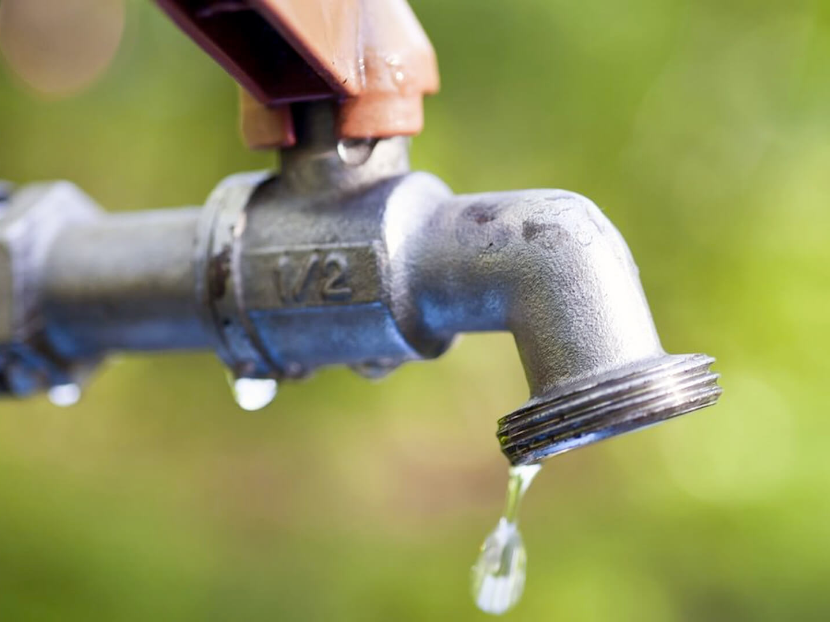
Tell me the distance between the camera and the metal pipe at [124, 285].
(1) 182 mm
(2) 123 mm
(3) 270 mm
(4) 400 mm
1
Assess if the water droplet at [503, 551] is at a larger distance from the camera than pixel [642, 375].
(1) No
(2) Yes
2
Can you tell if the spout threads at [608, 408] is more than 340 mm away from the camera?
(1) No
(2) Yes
1
